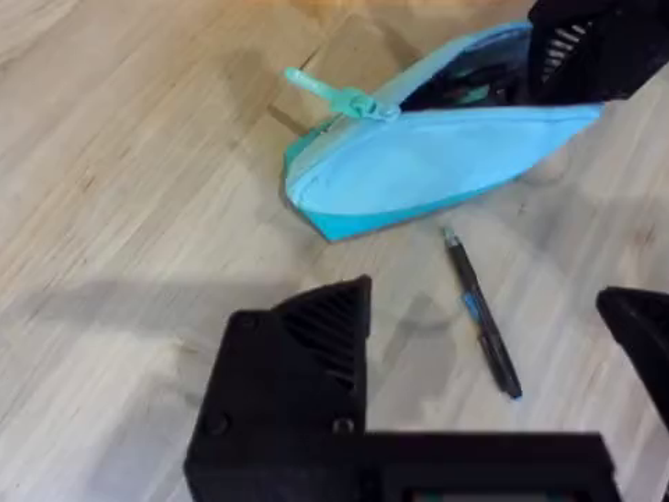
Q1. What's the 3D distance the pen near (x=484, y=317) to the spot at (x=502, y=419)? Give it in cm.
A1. 7.9 cm

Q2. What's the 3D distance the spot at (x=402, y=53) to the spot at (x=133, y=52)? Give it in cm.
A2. 20.3 cm

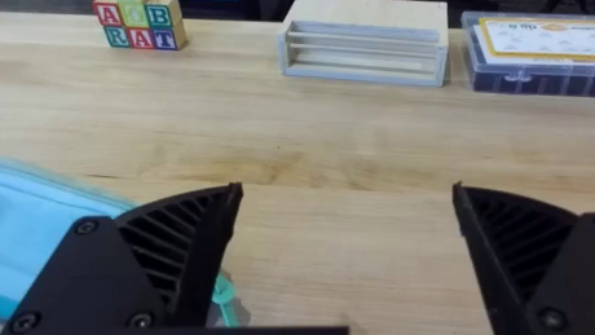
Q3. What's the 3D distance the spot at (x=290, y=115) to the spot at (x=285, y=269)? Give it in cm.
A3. 18.9 cm

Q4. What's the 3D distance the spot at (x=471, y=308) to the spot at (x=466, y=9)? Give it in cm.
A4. 270.1 cm

